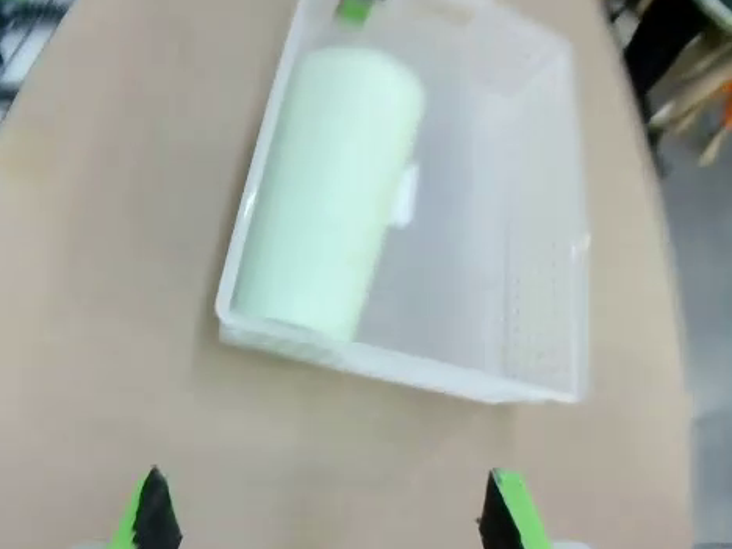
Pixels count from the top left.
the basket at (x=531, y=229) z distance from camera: 41.2 cm
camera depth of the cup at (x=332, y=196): 28.3 cm
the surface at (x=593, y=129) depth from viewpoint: 55.7 cm
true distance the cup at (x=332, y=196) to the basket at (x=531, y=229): 19.0 cm
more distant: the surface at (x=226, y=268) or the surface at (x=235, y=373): the surface at (x=235, y=373)
